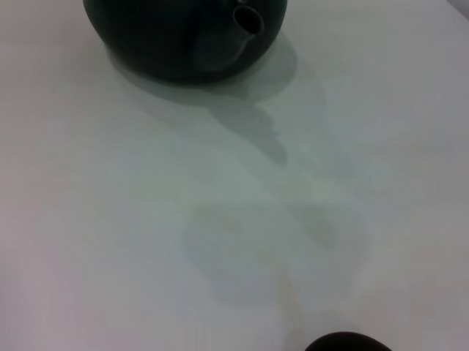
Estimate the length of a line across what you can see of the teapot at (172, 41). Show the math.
Real size: about 10.6 cm
Opposite edges: (103, 41), (273, 41)
Size in pixels = 273 - 103 = 170 px
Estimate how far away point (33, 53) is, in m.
0.294
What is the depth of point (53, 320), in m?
0.192
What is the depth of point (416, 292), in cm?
22.7
